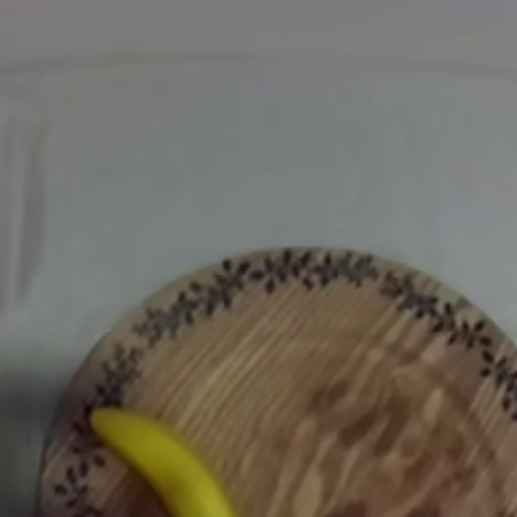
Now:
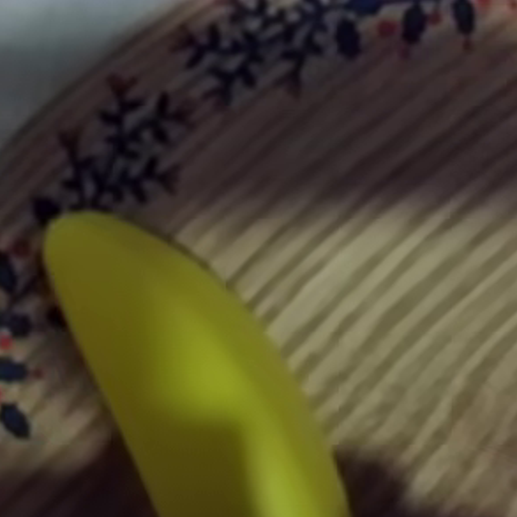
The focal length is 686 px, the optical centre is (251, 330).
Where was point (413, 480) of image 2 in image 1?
[243, 461]
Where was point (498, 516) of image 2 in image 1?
[280, 474]
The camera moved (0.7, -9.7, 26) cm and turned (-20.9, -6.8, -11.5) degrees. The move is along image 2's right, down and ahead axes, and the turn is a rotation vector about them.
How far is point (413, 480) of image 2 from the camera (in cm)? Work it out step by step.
Match in image 1: (243, 461)
Lens distortion: too large to triangulate
Depth by eye ≈ 14.3 cm
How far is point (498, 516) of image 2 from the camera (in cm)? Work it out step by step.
Match in image 1: (280, 474)
Lens distortion: too large to triangulate
Depth by eye ≈ 14.4 cm
